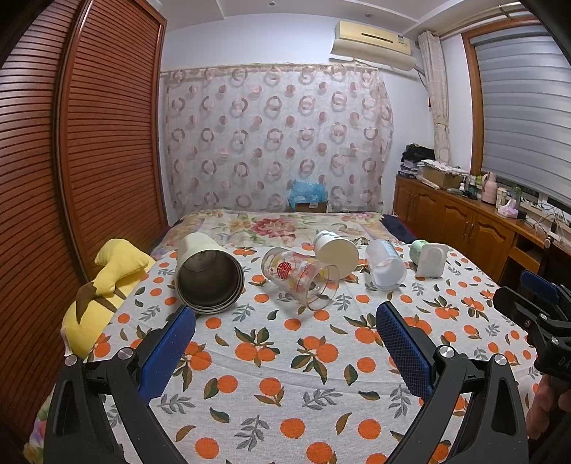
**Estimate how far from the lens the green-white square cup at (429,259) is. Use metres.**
~0.34 m

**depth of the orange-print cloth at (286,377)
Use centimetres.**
~19 cm

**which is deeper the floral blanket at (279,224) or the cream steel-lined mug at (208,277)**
the floral blanket

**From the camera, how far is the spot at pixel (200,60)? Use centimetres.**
~168 cm

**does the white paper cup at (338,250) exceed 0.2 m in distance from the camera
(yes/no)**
yes

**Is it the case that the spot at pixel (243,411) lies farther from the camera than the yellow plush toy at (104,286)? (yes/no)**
no

